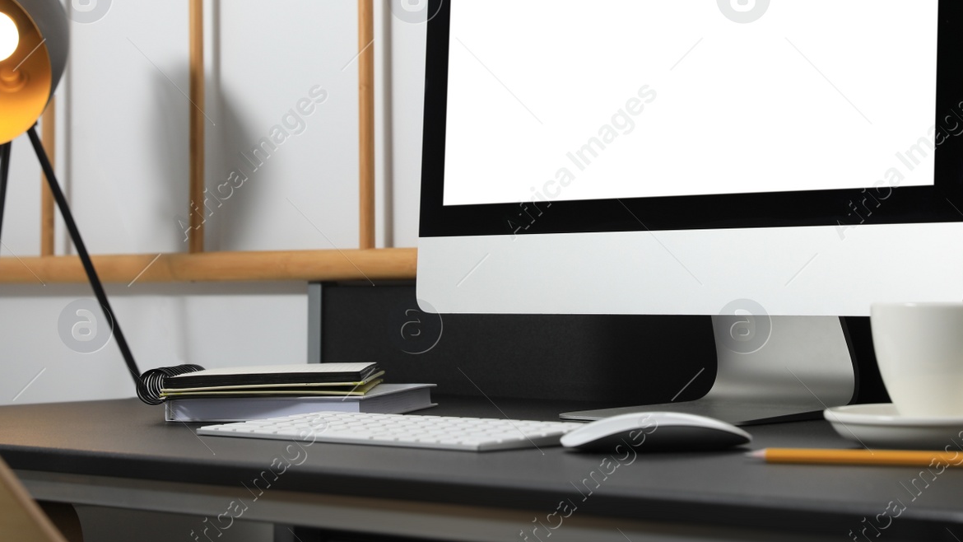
distance camera to the monitor stand ... 1.3 m
depth to the white keyboard ... 1.2 m
sensor-to-computer monitor distance ... 1.3 m
camera-to-point column 608, row 91 distance ... 1.4 m
